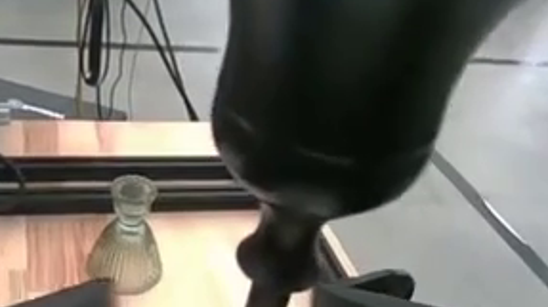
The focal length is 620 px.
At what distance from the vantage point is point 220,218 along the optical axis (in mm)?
648

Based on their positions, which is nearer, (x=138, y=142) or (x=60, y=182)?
(x=60, y=182)

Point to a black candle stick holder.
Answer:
(338,86)

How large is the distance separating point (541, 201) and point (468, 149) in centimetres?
39.5

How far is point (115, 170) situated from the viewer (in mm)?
654

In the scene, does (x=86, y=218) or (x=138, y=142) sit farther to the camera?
(x=138, y=142)

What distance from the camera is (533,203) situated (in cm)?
270.3

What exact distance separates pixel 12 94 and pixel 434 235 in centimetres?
160.7

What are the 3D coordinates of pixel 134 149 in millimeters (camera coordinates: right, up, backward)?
(-163, 5, -710)

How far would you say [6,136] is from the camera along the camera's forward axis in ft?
2.210

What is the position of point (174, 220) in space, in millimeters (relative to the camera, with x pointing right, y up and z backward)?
(-103, -68, -627)

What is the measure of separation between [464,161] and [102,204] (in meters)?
2.472

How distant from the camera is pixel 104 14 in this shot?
1.389 meters

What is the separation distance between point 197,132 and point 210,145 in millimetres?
33

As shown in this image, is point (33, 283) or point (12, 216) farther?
point (12, 216)

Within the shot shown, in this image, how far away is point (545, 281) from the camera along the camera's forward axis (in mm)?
2260

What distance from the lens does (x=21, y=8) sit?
10.393 ft

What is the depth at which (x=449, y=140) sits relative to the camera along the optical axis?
302.7 cm
